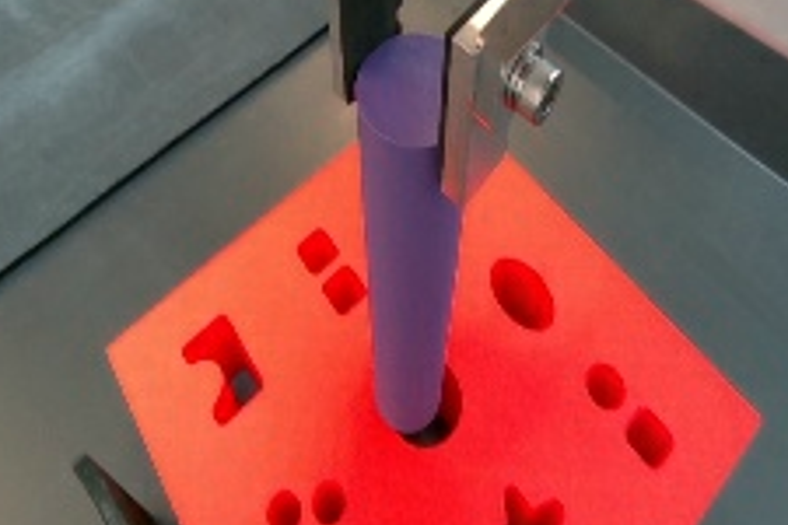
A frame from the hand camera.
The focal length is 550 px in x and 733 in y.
Would a person carrying the purple round peg over to the red block at pixel column 583, row 442 have to move it toward the right or the left side of the photo? Answer: Right
The red block at pixel column 583, row 442 remains still. In the picture, must the purple round peg travel down or up to get to it? Answer: Down
Is the purple round peg wider than a width of 5 centimetres? Answer: No
